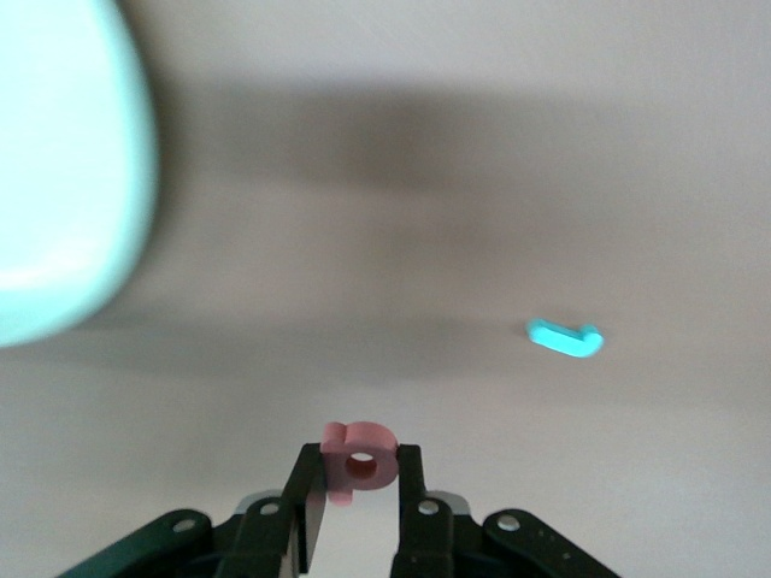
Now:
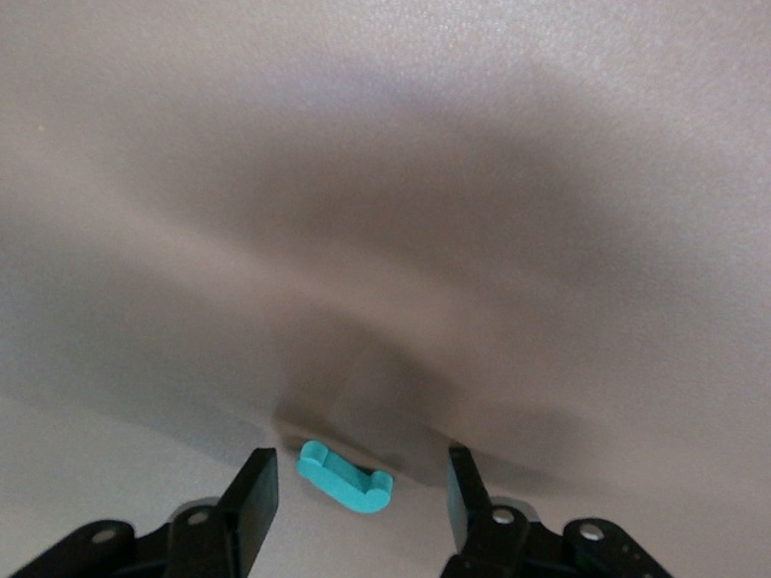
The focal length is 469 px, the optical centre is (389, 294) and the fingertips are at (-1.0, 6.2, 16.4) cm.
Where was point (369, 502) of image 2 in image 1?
[588, 345]
